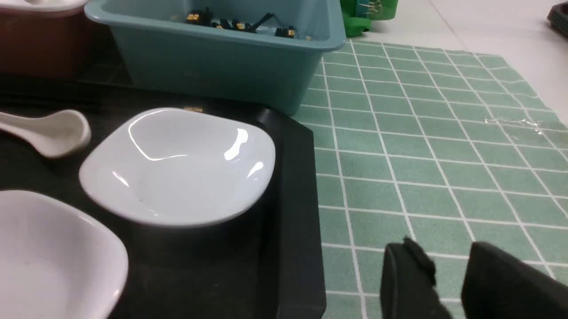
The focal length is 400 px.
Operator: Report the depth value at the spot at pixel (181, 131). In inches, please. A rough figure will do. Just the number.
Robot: 13
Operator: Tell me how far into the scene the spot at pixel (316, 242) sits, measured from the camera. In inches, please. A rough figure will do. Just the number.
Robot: 10
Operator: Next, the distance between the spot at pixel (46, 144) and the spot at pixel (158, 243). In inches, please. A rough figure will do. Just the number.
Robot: 6
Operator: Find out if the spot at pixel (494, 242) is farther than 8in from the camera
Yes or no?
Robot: yes
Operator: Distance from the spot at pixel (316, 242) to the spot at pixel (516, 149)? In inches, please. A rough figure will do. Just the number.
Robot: 11
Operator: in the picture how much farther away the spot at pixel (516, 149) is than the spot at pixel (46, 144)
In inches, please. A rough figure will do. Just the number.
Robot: 3
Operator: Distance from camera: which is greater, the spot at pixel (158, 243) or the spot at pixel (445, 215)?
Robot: spot at pixel (445, 215)
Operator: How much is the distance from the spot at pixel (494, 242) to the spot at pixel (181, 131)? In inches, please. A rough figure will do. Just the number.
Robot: 10
